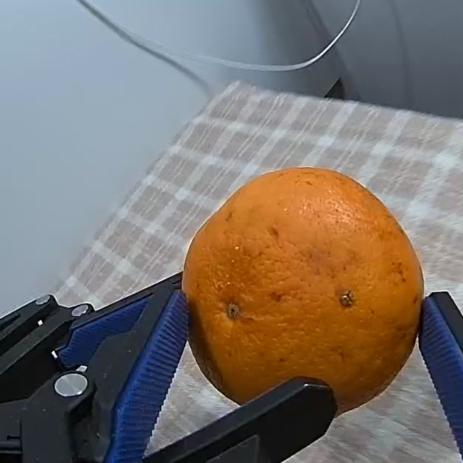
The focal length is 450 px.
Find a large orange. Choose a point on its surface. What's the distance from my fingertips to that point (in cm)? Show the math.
Where the fingertips would meet: at (302, 306), depth ≈ 12.9 cm
Large orange: at (301, 276), depth ≈ 10.3 cm
Forward = object depth − fingertip depth = 10.3 − 12.9 = -2.6 cm
Right of the fingertips ≈ 0.0 cm
Down from the fingertips ≈ -1.5 cm
Total distance = √(forward² + right² + down²) = √((-2.6)² + 0.0² + (-1.5)²) = 3.0 cm
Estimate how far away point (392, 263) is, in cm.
11.0
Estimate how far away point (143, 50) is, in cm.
39.6
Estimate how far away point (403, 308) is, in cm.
10.9
